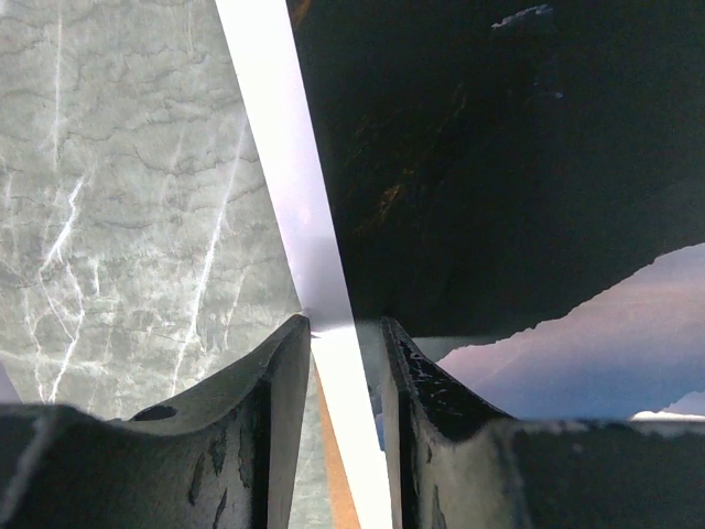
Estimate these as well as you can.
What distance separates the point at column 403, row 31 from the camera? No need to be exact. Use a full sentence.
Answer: The point at column 403, row 31 lies at roughly 110 mm from the camera.
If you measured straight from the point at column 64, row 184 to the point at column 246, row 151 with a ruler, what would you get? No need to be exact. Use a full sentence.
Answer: The vector from the point at column 64, row 184 to the point at column 246, row 151 has a length of 60 mm.
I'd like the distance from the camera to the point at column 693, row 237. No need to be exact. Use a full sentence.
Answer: The point at column 693, row 237 is at a depth of 126 mm.
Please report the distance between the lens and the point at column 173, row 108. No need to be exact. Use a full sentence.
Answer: The range from the camera to the point at column 173, row 108 is 129 mm.
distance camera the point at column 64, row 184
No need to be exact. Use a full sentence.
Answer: The camera's distance to the point at column 64, row 184 comes out to 145 mm.
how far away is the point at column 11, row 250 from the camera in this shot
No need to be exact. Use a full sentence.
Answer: In this image, the depth of the point at column 11, row 250 is roughly 160 mm.
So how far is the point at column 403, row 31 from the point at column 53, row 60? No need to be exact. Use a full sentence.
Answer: From the point at column 403, row 31 to the point at column 53, row 60 it is 92 mm.
